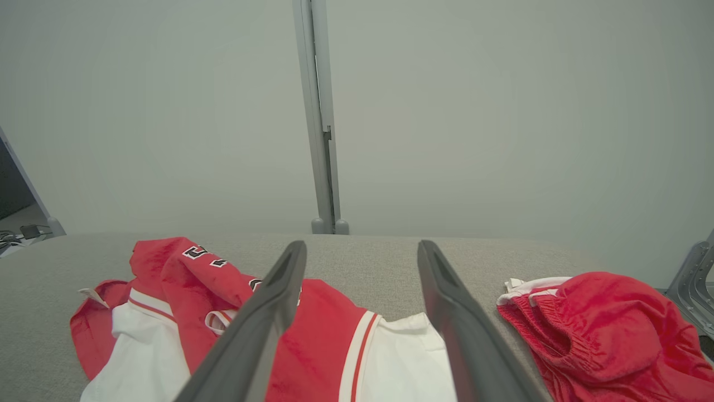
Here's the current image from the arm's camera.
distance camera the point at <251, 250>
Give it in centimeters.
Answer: 44.4 centimeters.
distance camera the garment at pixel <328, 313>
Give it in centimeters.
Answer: 27.7 centimeters.
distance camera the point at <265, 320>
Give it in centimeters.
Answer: 7.4 centimeters.
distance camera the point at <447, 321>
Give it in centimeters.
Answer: 7.8 centimeters.
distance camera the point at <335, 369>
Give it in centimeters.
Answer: 22.5 centimeters.
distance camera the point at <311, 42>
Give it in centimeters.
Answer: 62.6 centimeters.
